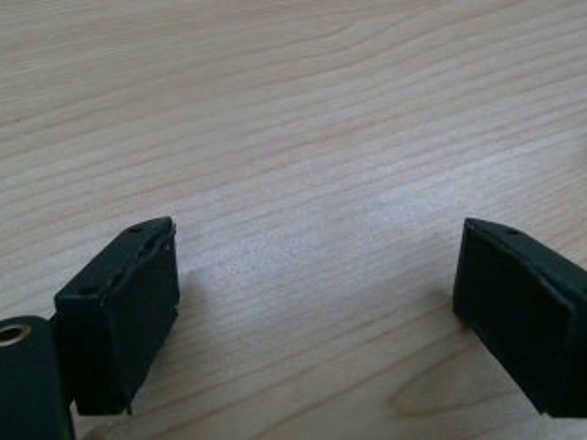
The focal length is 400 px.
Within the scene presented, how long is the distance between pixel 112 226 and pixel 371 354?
7.9 centimetres

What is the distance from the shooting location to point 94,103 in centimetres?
13.6

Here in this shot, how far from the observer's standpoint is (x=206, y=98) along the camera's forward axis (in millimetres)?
139

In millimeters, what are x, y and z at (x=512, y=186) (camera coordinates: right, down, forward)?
(67, -10, 124)

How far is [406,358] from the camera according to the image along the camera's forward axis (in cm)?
9.8

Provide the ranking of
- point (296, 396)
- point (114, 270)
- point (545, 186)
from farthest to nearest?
1. point (545, 186)
2. point (296, 396)
3. point (114, 270)

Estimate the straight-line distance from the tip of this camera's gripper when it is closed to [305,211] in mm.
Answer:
11

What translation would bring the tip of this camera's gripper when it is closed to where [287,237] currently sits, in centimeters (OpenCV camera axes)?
(-0.7, -0.3, -0.1)

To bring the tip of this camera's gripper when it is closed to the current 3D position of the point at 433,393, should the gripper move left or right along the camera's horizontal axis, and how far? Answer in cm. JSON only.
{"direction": "right", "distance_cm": 2.8}

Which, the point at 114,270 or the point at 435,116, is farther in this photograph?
the point at 435,116

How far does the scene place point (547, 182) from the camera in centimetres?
12.5

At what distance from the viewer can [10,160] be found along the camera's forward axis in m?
0.123

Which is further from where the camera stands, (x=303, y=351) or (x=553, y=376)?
(x=303, y=351)

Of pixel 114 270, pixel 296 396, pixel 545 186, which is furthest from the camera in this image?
pixel 545 186

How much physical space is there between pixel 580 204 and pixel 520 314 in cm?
6.9

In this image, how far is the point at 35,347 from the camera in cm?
5.6

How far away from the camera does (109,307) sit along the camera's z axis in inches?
2.40

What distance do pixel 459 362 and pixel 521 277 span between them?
0.035 meters

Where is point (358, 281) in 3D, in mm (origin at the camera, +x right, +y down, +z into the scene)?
(17, 16, 108)

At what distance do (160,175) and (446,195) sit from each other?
8.8 centimetres

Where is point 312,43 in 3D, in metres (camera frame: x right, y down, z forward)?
(0.007, -0.069, 0.155)

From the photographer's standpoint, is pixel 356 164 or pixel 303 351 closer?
pixel 303 351

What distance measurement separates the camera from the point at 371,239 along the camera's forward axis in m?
0.114

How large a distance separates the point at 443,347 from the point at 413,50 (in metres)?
0.111

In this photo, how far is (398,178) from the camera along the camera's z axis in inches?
4.89

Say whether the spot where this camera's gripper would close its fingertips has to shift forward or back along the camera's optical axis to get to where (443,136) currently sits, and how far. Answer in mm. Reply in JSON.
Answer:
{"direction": "forward", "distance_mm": 19}

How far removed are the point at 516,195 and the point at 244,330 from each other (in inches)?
3.55
